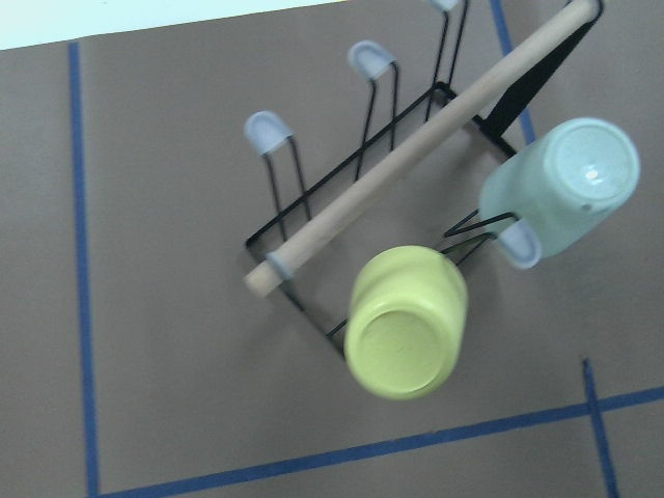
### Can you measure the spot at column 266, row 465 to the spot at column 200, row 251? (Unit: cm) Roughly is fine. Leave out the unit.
18

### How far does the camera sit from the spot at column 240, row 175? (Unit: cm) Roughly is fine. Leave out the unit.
42

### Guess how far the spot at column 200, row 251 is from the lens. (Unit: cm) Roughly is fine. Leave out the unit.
41

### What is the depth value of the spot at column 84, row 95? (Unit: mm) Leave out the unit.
438

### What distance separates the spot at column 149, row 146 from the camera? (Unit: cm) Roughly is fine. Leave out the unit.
43

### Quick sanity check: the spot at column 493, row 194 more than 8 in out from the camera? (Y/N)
Y

